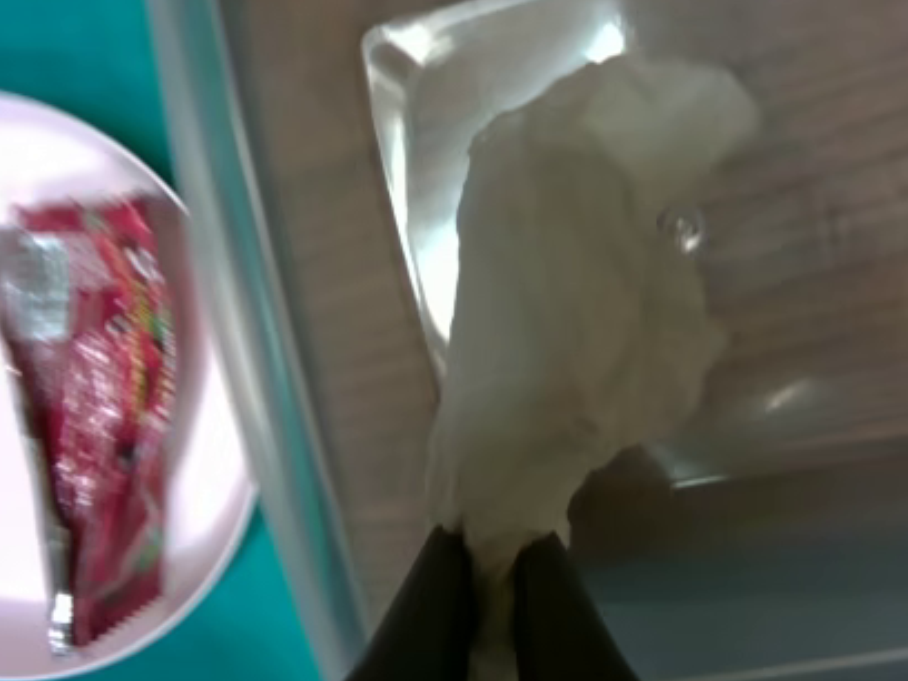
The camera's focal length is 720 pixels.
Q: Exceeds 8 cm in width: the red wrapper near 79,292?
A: no
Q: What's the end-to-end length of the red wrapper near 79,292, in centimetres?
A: The maximum extent of the red wrapper near 79,292 is roughly 13.0 cm.
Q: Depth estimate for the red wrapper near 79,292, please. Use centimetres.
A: From the lens, the red wrapper near 79,292 is about 21.9 cm away.
